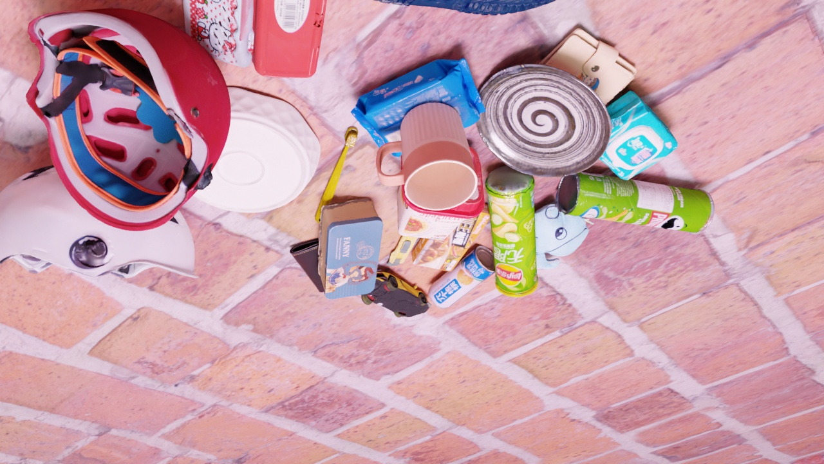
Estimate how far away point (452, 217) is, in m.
0.783
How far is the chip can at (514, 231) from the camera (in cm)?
91.3
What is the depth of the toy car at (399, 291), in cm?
107.1
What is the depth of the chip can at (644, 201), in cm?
90.8
